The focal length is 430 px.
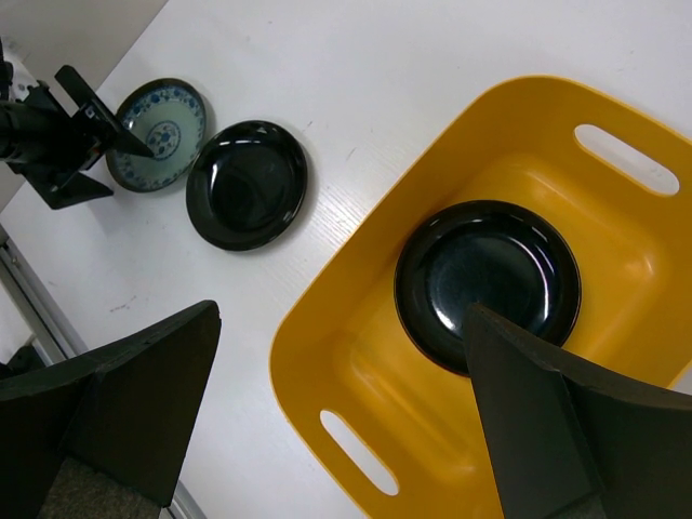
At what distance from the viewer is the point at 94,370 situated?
0.275ft

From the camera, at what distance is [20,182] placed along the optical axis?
0.588 meters

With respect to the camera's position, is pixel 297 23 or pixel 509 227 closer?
pixel 509 227

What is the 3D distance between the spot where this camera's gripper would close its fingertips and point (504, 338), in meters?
0.061

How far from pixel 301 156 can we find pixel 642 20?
350mm

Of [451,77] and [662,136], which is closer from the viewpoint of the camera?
[662,136]

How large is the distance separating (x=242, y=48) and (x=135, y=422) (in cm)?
52.7

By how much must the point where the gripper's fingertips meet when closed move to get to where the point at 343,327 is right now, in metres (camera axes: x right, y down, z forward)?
(-0.006, 0.048, 0.256)

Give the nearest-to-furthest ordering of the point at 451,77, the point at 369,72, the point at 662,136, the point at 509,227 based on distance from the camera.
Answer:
the point at 662,136, the point at 509,227, the point at 451,77, the point at 369,72

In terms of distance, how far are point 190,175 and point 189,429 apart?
415 millimetres

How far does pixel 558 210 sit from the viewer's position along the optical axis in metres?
0.380

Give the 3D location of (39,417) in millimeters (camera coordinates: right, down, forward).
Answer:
(-50, 25, 66)

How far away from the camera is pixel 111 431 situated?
0.085 m

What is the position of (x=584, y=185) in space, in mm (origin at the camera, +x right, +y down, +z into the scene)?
(199, -62, 366)

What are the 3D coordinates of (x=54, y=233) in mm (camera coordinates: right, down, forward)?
(-400, -31, 558)

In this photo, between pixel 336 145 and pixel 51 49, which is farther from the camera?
pixel 51 49

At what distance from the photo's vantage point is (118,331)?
50.0 centimetres

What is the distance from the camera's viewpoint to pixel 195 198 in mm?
483

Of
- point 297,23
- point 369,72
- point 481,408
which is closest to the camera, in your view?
point 481,408

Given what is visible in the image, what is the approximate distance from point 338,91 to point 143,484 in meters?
0.443

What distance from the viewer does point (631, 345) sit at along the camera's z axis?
321mm

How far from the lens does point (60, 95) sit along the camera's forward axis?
45.4cm

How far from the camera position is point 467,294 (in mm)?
362

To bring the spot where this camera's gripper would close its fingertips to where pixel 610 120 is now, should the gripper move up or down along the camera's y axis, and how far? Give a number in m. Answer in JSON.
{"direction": "up", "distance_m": 0.113}

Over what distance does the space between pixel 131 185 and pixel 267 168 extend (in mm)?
186

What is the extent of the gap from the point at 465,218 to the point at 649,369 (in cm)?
17.0

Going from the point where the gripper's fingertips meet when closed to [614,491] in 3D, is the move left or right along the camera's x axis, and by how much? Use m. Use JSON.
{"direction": "right", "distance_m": 0.046}
